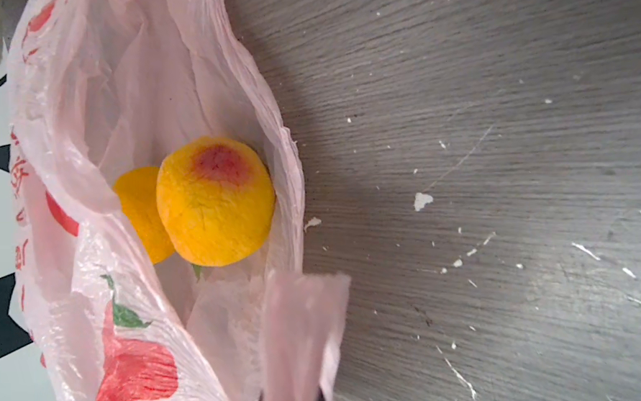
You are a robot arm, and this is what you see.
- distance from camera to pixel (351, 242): 25.5cm
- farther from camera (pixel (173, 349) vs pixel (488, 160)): pixel (173, 349)
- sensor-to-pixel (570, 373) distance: 19.4cm
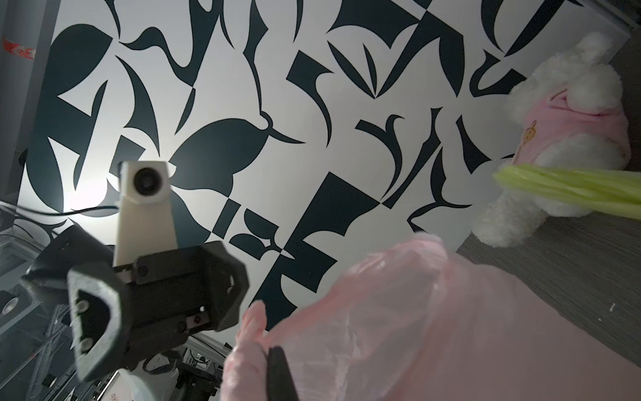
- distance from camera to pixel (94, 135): 56.3cm
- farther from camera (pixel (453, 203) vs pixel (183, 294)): pixel (453, 203)
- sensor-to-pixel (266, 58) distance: 54.9cm
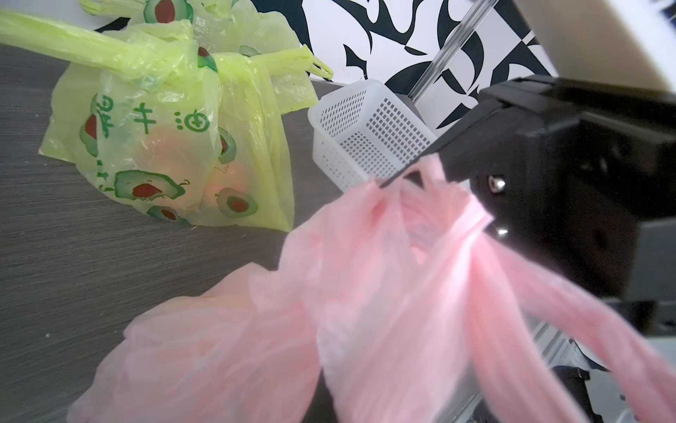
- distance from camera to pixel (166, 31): 18.6cm
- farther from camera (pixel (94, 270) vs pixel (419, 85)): pixel (419, 85)
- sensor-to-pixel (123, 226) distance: 28.8cm
